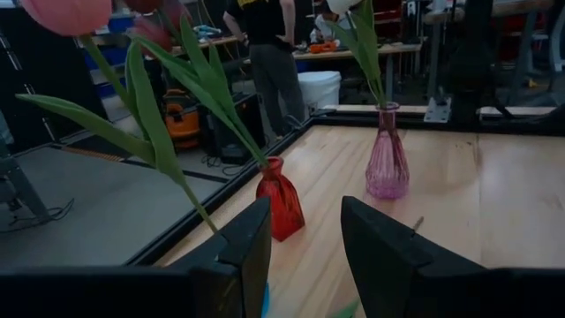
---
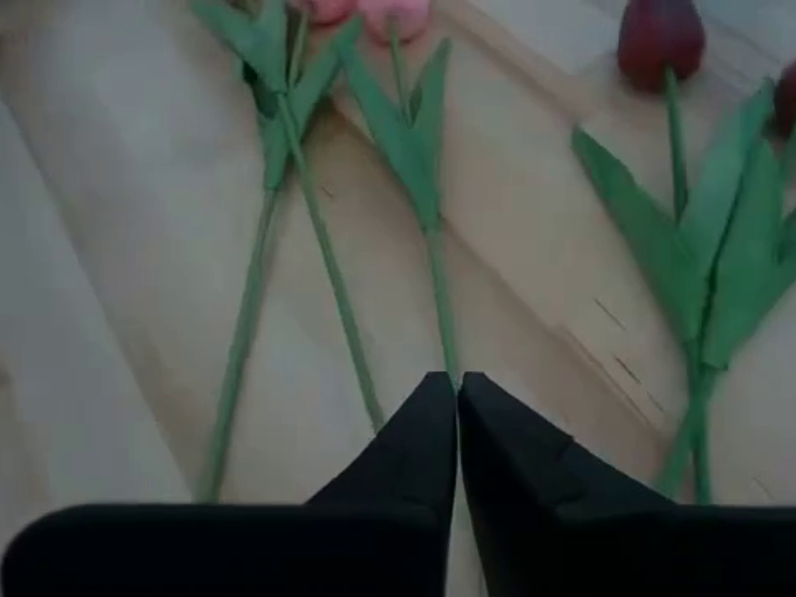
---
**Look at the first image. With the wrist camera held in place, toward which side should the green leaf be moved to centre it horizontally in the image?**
right

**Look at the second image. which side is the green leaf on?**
right

